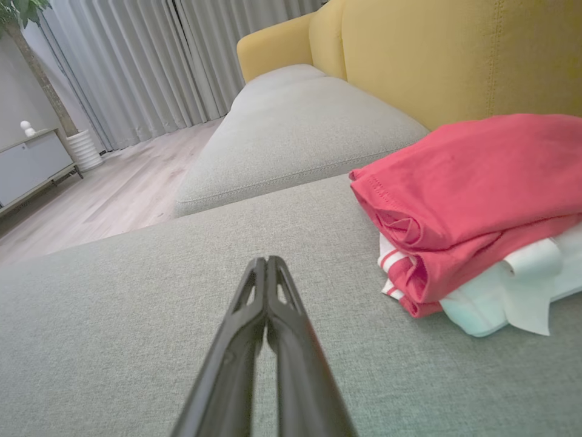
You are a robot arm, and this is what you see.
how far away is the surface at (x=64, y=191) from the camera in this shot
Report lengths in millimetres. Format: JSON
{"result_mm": 2453}
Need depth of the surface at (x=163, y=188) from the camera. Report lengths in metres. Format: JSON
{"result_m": 1.795}
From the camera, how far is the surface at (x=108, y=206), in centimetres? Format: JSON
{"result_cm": 176.6}
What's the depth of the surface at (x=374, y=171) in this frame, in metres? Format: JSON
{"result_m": 0.244}
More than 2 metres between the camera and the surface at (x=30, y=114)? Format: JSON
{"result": true}
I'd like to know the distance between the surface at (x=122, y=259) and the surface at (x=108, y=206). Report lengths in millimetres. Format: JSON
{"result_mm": 1713}
